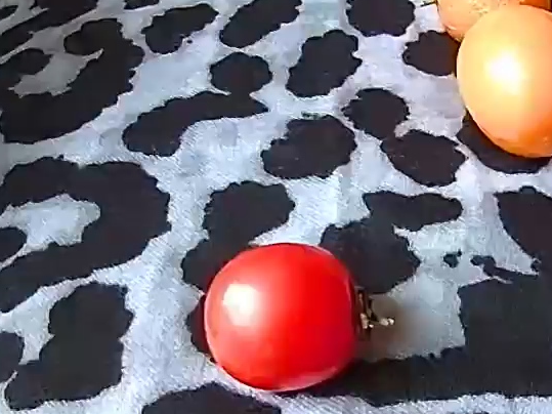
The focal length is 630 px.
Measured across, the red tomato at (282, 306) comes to 2.9 cm.
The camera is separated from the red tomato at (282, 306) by 11.0 cm.
